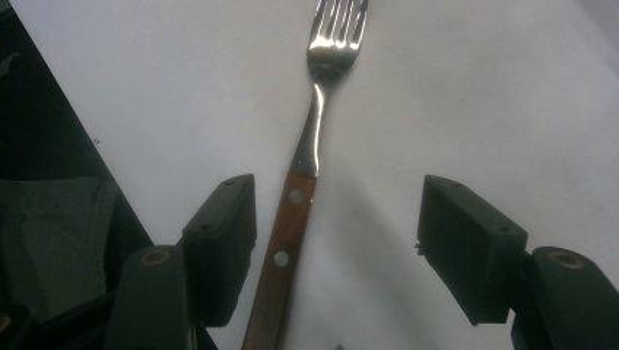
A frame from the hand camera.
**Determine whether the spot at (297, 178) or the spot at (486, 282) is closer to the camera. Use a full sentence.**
From the camera's viewpoint, the closer of the spot at (297, 178) and the spot at (486, 282) is the spot at (486, 282).

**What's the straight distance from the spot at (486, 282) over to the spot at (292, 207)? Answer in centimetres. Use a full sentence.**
A straight line from the spot at (486, 282) to the spot at (292, 207) would be 8.5 cm long.

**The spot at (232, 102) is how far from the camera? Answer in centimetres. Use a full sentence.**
From the look of it, the spot at (232, 102) is 15.1 cm from the camera.

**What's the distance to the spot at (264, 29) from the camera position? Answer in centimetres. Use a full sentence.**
The z-distance from the camera to the spot at (264, 29) is 15.3 cm.

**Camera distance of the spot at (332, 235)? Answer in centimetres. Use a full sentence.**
The spot at (332, 235) lies at roughly 14.2 cm from the camera.

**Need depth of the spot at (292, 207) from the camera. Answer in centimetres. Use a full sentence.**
From the viewpoint of this photo, the spot at (292, 207) is 13.9 cm away.

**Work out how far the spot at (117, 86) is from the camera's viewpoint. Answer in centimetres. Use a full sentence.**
The depth of the spot at (117, 86) is 15.4 cm.

